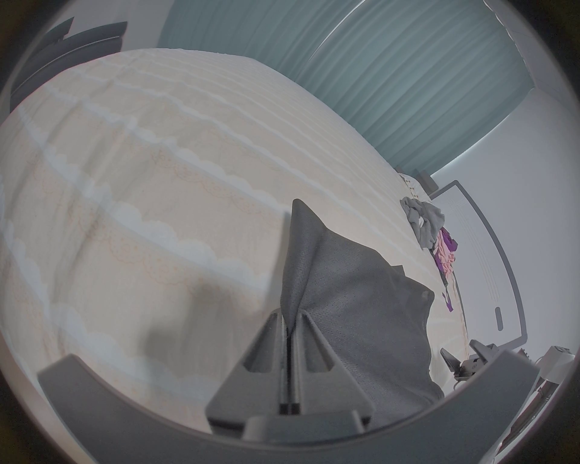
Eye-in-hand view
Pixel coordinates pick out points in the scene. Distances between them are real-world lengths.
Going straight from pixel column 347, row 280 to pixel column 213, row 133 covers 21.9 centimetres.
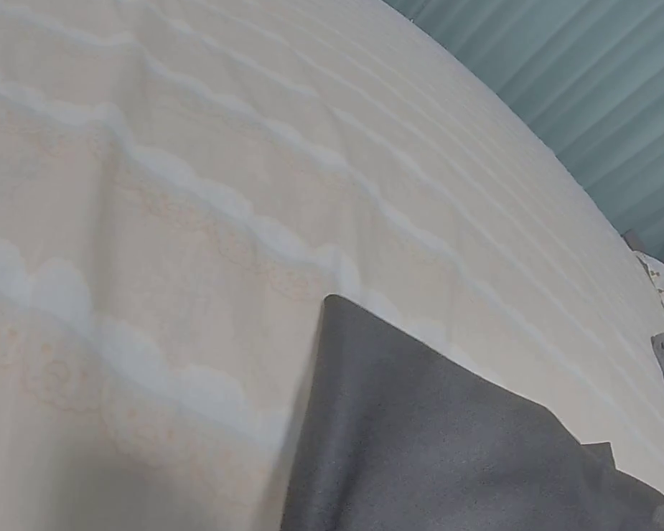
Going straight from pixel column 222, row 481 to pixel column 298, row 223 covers 11.5 centimetres.
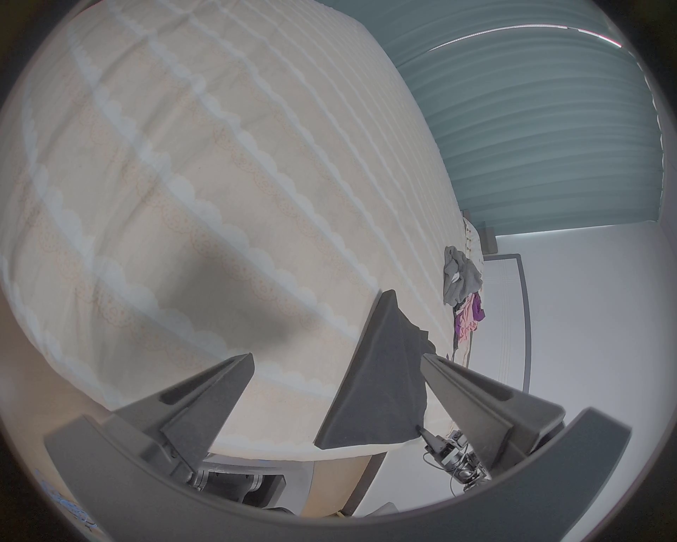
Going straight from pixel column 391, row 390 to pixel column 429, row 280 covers 30.2 centimetres.
